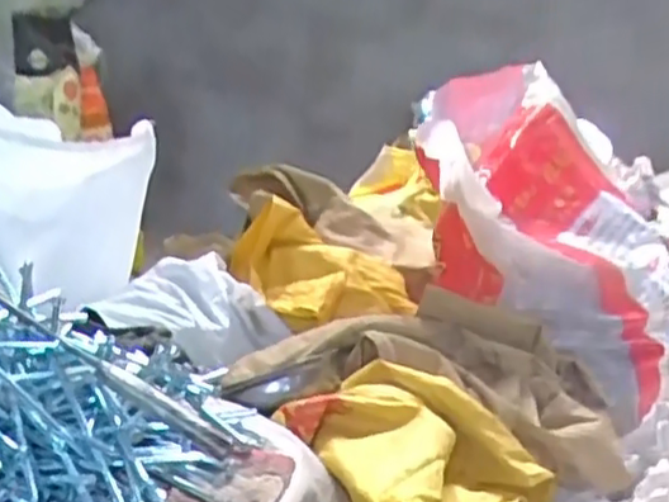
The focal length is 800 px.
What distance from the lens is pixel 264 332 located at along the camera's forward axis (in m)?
0.981

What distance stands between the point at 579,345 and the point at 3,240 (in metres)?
0.890

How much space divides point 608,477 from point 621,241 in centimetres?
41.0

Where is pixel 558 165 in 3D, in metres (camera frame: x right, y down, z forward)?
(0.315, -0.120, 1.117)

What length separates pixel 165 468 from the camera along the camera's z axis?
590 mm

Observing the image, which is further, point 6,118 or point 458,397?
point 6,118

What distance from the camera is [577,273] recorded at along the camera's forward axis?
927mm

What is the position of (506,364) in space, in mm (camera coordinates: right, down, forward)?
(186, 123, 858)

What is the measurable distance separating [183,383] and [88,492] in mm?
127

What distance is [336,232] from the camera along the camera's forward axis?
114.1 cm

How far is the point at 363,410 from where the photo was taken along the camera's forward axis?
2.354 feet

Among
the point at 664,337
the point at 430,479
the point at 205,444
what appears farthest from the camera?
the point at 664,337

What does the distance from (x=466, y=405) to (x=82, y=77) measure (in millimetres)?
1857

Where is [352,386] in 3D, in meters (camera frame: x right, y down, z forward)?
(0.018, 0.131, 0.771)

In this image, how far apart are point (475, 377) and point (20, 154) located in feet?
2.498

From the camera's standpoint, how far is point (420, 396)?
0.761m

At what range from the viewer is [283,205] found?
3.392 feet

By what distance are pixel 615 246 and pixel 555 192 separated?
109 mm

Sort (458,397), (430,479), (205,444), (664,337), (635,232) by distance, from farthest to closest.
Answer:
(635,232) → (664,337) → (458,397) → (430,479) → (205,444)

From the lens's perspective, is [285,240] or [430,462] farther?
[285,240]

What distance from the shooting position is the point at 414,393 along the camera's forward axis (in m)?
0.763

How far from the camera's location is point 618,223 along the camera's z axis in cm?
113.6

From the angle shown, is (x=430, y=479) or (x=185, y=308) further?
(x=185, y=308)
